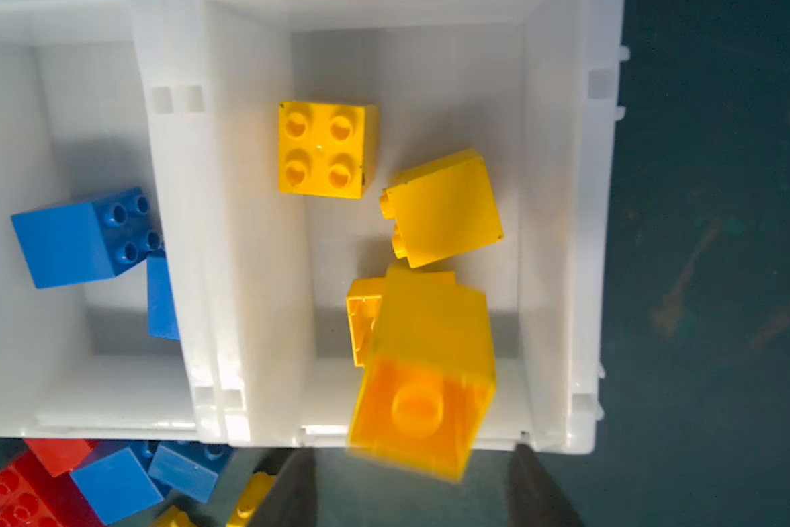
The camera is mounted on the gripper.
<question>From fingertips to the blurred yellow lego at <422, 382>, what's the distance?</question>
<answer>Roughly 0.048 metres.</answer>
